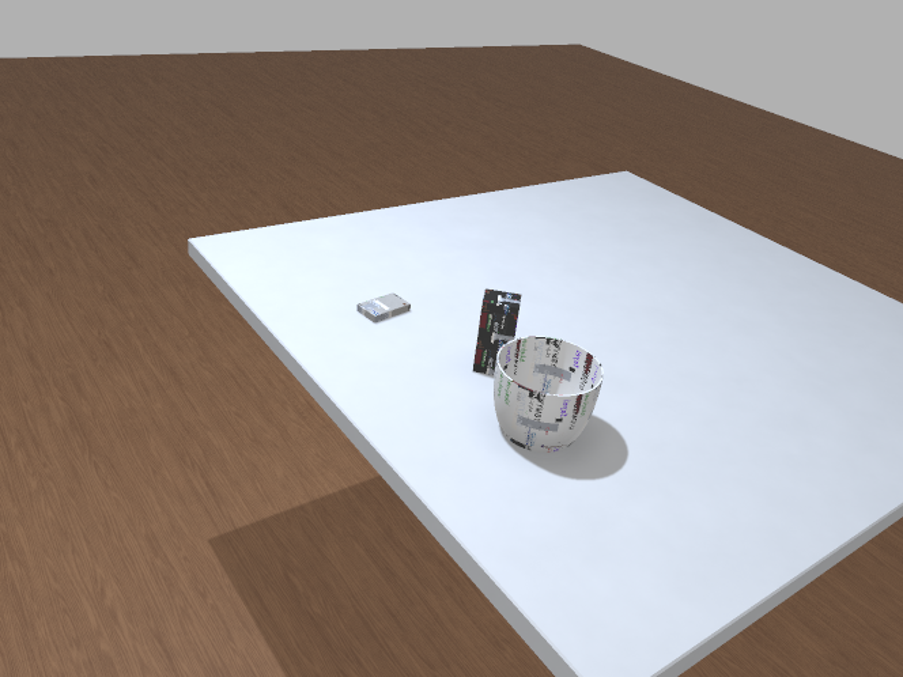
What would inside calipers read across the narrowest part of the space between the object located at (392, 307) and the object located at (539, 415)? 23.5 cm
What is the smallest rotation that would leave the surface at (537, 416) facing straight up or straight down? 86°
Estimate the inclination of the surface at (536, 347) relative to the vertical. 1°
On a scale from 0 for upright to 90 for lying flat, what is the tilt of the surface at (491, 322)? 0°
